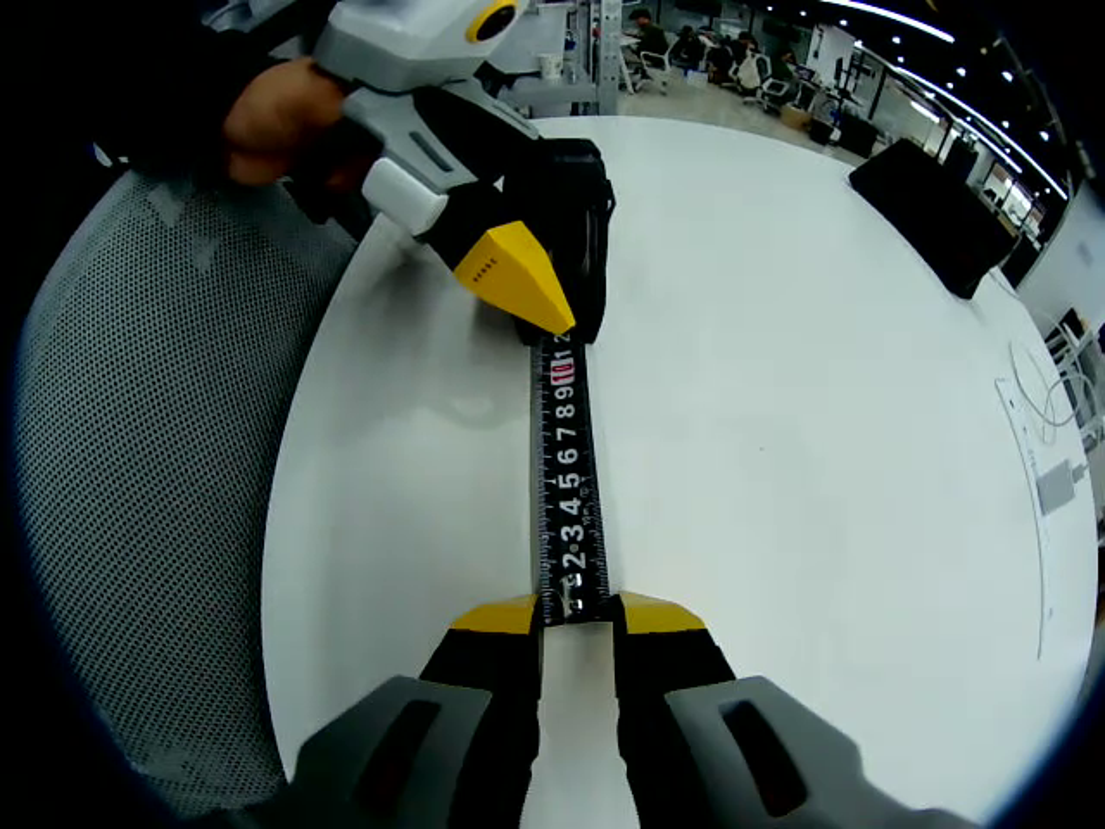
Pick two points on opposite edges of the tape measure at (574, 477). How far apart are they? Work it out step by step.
Actual size ≈ 2.3 cm
Endpoints: (535, 481), (597, 475)
Size in pixels = √((597 - 535)² + (481 - 475)²) = 62 px
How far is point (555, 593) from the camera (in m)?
0.11
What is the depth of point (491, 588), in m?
0.13
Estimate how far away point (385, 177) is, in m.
0.10
